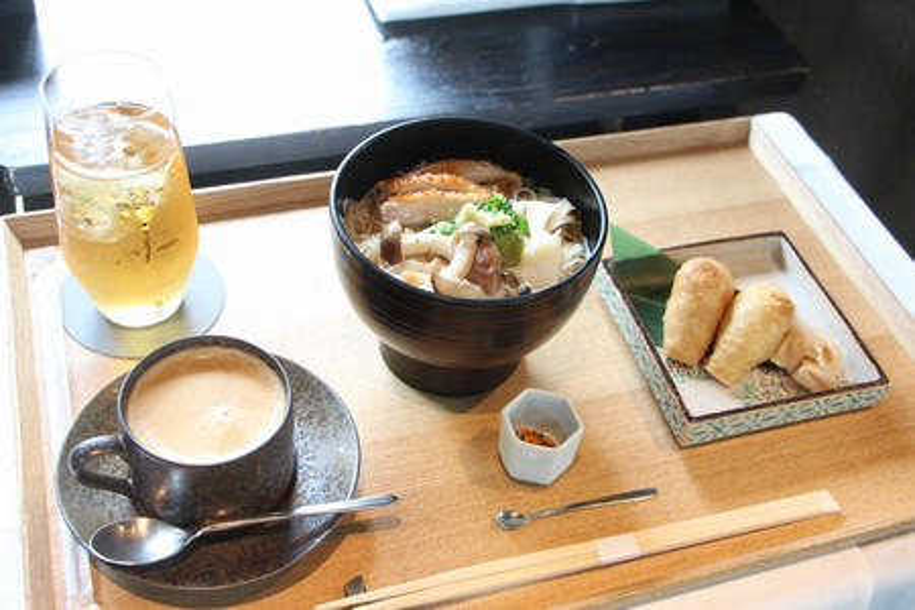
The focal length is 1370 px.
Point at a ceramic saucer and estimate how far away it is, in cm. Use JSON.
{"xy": [228, 550], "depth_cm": 59.9}
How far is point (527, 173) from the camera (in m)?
0.71
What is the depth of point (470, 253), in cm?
64.5
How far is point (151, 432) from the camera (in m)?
0.58
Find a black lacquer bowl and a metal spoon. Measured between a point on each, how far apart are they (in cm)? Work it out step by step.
Black lacquer bowl: at (452, 322), depth ≈ 61.8 cm
Metal spoon: at (175, 537), depth ≈ 59.0 cm
Difference across the image ≈ 15.0 cm
Depth difference = 61.8 − 59.0 = 2.8 cm
Total distance = √(difference across the image² + depth difference²) = √(15.0² + 2.8²) = 15.3 cm
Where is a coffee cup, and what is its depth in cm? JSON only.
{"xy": [200, 434], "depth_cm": 58.7}
